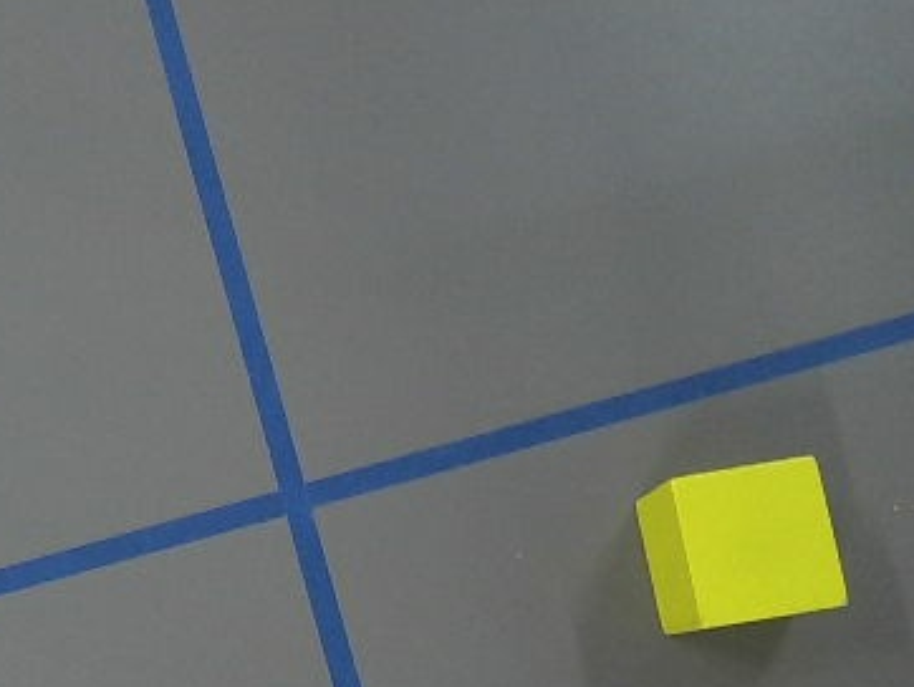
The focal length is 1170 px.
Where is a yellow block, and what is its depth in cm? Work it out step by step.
Position in the image: (738, 541)
Edges: (647, 560), (831, 529)
Span in pixels = √((831 - 647)² + (560 - 529)²) = 187 px
Real span ≈ 6.3 cm
Distance = focal length × real span / span in pixels = 1170 × 6.3 / 187 = 39.4 cm
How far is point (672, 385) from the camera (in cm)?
44.4
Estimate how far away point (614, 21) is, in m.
0.462
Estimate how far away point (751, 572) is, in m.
0.387
